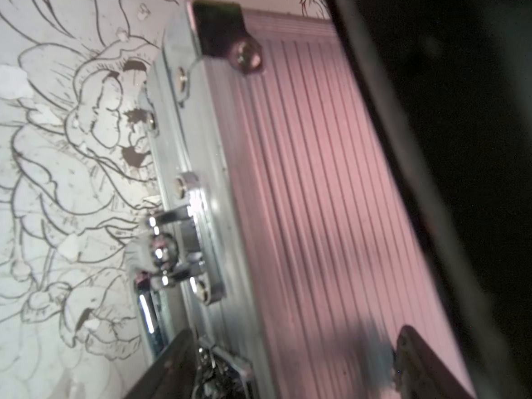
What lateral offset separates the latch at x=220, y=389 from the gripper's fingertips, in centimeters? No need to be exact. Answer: 2 to the left
